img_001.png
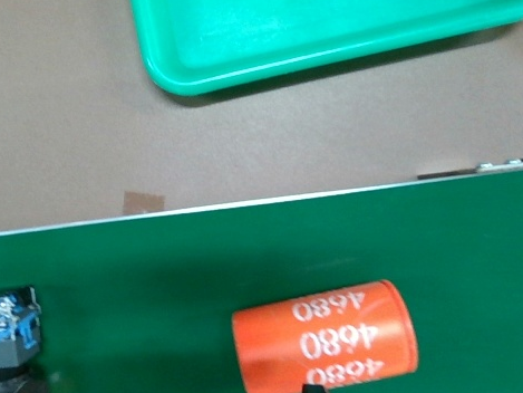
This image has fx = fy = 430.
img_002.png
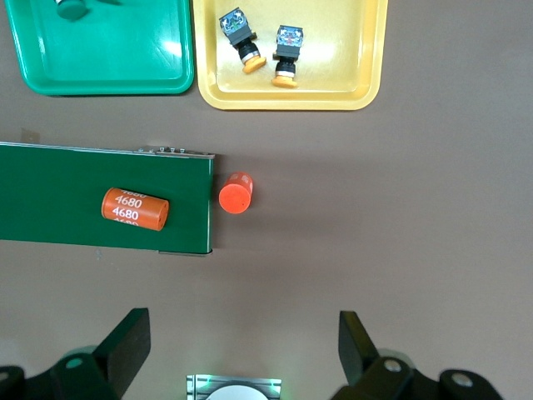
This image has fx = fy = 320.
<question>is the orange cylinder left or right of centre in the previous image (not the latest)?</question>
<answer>right</answer>
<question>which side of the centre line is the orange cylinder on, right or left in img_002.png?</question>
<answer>left</answer>
